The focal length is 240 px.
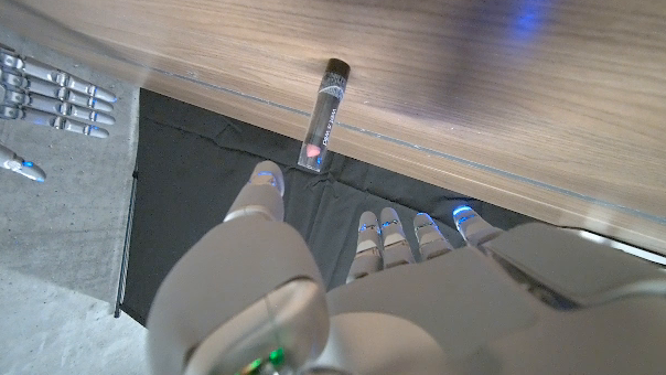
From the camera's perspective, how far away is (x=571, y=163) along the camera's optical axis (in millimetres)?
212

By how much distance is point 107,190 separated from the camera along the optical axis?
878 mm

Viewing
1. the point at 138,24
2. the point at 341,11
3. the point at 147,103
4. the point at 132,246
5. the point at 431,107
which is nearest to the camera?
the point at 341,11

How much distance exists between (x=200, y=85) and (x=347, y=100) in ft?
1.044

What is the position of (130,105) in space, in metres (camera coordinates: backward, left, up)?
(-0.881, 0.718, 0.266)

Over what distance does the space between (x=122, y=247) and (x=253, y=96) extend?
1017 millimetres

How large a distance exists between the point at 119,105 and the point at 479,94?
42.92 inches

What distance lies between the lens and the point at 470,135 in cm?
23.1

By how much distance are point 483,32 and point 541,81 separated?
0.151 feet

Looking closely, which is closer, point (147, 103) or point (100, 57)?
point (100, 57)

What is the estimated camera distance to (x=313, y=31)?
163 millimetres

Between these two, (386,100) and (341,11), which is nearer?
(341,11)

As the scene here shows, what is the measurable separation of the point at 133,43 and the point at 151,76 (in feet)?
0.727

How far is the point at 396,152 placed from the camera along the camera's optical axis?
0.393 meters

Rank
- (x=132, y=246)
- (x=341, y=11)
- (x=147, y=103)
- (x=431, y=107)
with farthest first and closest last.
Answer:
(x=132, y=246) > (x=147, y=103) > (x=431, y=107) > (x=341, y=11)

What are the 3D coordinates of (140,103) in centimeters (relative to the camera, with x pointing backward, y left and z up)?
(-90.3, 69.9, 27.9)

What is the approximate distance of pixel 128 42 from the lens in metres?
0.341

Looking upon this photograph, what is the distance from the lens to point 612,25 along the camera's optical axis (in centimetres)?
9.3

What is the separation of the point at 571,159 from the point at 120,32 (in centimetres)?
49.6

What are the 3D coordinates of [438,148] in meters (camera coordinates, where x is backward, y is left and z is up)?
(-0.298, -0.127, 0.043)

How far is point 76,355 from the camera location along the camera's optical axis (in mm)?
920

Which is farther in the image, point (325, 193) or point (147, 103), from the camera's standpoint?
point (147, 103)

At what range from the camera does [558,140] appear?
182 millimetres
